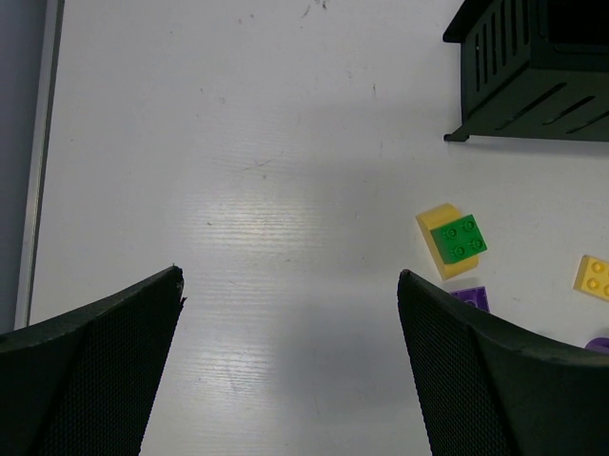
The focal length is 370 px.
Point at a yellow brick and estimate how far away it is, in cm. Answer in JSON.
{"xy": [593, 275], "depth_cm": 33.1}
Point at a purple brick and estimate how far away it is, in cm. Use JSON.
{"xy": [477, 294], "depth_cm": 31.4}
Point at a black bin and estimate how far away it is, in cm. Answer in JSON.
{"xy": [536, 54], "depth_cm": 22.2}
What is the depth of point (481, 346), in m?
0.078
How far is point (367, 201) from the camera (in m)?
0.341
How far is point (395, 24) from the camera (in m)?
0.359
